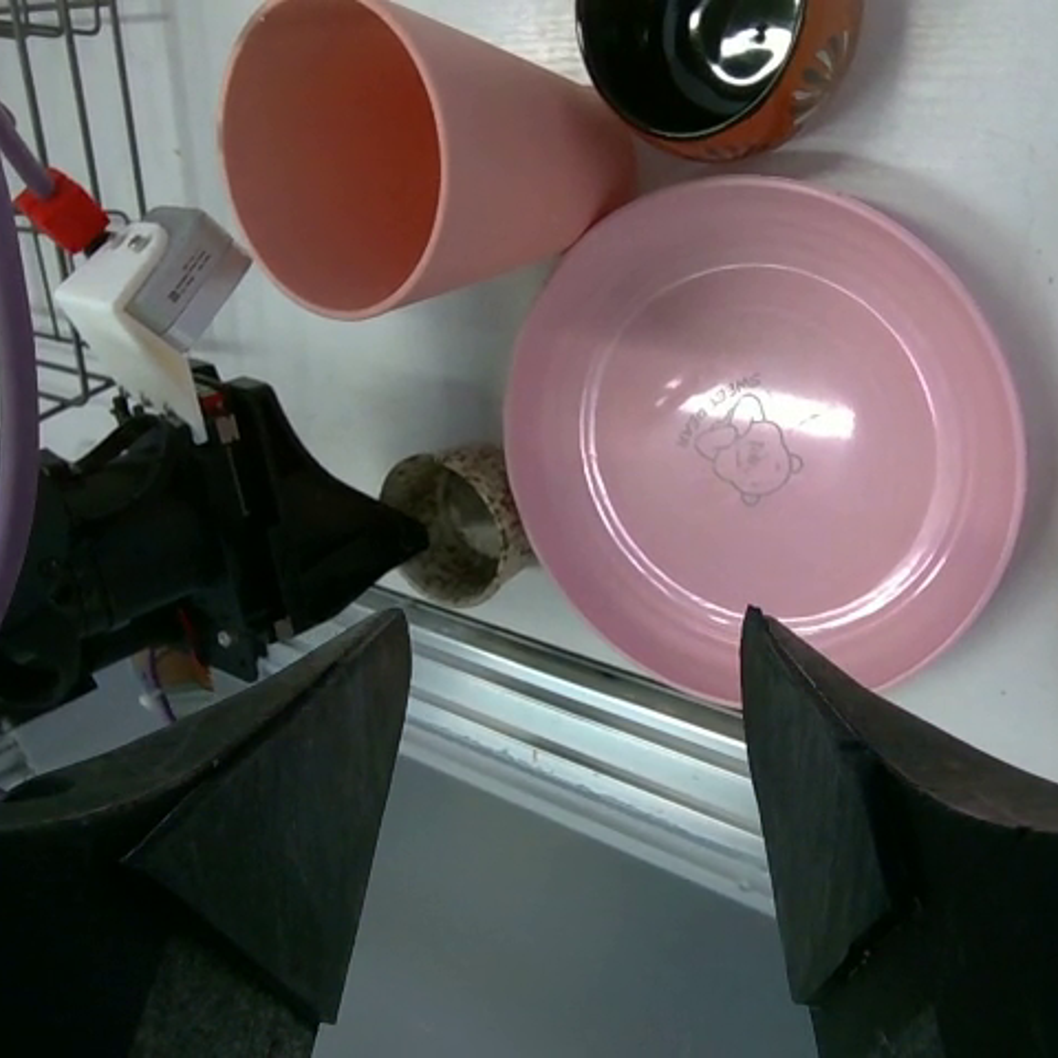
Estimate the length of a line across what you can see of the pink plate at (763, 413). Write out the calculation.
True size ≈ 19.5 cm
Opposite edges: (509, 467), (1017, 407)
Apparent size = √((1017 − 509)² + (467 − 407)²) = 512 px
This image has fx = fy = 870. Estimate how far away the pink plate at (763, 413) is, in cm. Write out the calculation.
Distance = focal length × true size ÷ apparent size = 870 × 19.5 ÷ 512 = 33.1 cm
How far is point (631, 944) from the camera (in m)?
0.459
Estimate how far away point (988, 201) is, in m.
0.272
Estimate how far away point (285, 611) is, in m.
0.328
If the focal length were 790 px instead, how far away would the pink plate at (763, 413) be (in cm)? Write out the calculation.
Distance = focal length × true size ÷ apparent size = 790 × 19.5 ÷ 512 = 30.1 cm
